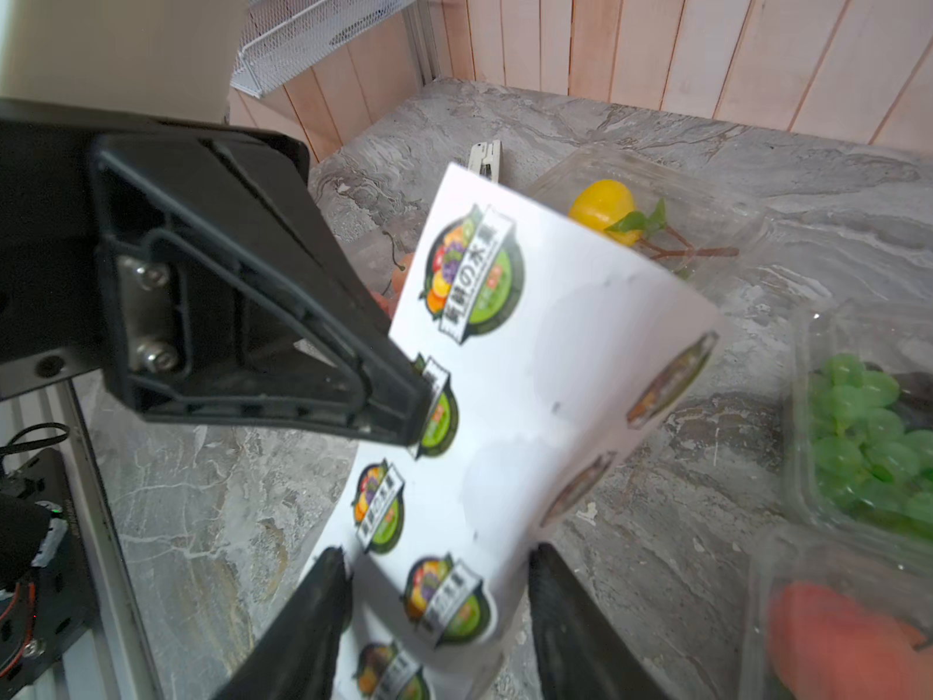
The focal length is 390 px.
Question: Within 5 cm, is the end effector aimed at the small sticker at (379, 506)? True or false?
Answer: True.

